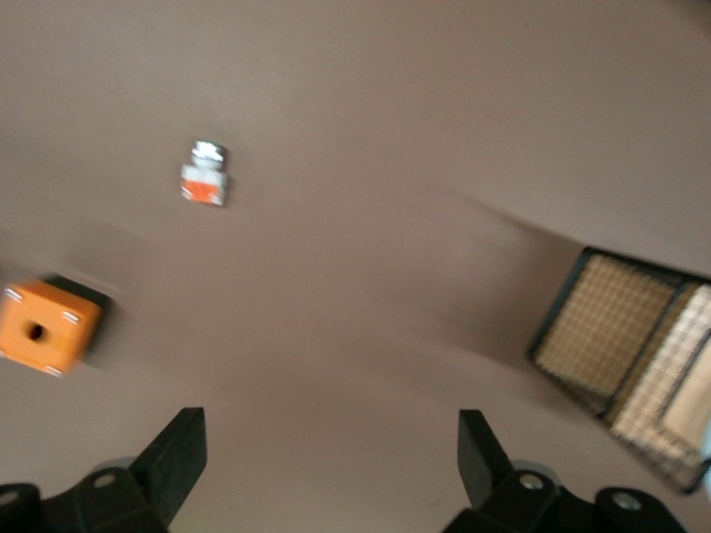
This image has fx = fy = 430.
(1) How much does the wrist need to advance for the fingertips to be even with the orange box located at (50, 315)?
Solution: Along the tool axis, the orange box located at (50, 315) sits beyond the tool tip by 27.0 cm.
(2) Measure the sideways offset of the orange box located at (50, 315) from the jaws.
Solution: Lining my fingers up with the orange box located at (50, 315) takes a sideways move of 30.4 cm left.
